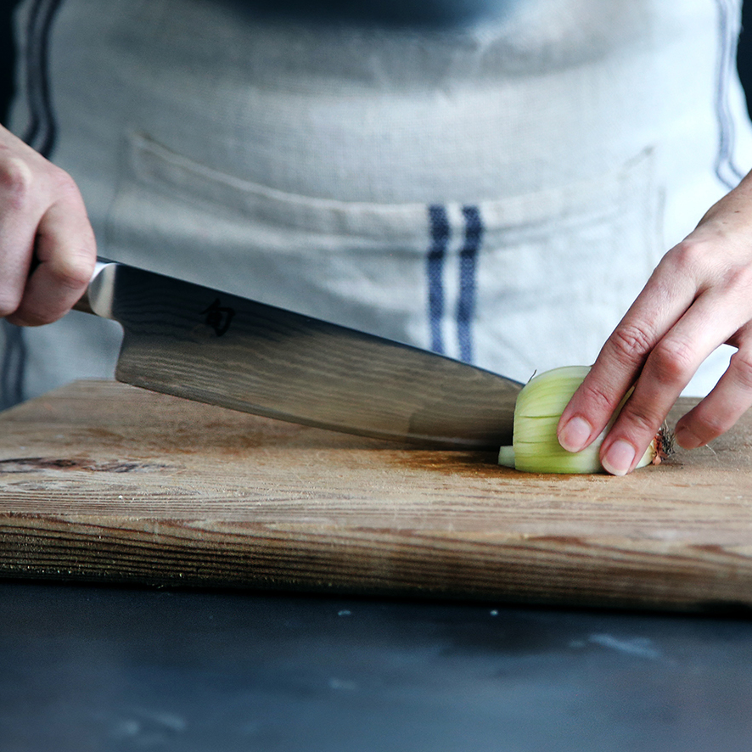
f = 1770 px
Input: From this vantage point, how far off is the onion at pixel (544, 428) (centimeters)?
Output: 80
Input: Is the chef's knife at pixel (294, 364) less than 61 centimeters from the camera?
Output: no
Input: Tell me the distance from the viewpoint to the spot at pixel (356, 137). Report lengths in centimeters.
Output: 98
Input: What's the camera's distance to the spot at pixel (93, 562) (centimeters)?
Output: 72
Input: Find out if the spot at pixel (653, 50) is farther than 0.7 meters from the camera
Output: yes
